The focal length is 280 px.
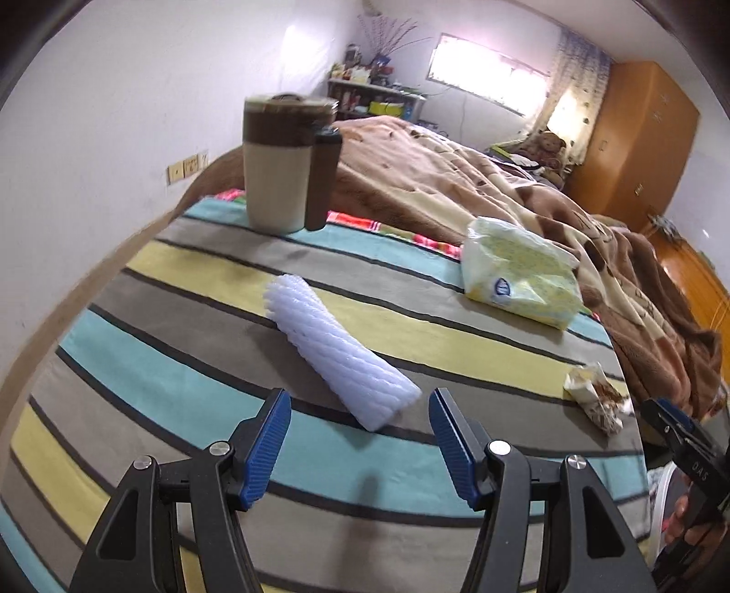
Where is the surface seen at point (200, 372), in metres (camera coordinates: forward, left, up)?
(0.149, 0.099, -0.032)

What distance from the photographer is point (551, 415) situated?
179mm

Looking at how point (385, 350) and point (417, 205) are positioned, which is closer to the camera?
point (385, 350)

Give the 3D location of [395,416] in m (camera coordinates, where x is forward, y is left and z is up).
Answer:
(0.160, -0.020, -0.058)

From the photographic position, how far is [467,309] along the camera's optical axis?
0.239 m

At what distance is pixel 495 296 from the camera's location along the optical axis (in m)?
0.233

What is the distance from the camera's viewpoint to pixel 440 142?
1018 mm

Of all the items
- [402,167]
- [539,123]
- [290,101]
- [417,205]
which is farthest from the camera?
[539,123]

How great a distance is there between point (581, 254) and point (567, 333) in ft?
1.268

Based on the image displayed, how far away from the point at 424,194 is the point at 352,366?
0.467 metres

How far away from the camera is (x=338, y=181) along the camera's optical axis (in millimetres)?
415

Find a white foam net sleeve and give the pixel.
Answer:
(340, 353)

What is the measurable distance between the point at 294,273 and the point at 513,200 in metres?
0.801

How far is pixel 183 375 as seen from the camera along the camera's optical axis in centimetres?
14.5

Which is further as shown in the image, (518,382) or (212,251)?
(212,251)

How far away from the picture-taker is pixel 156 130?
656 mm

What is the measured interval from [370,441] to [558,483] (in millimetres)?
106

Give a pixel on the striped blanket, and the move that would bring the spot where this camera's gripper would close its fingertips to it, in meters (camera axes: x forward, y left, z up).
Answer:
[182,365], offset (0.019, 0.113, 0.006)

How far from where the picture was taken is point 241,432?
0.083 meters
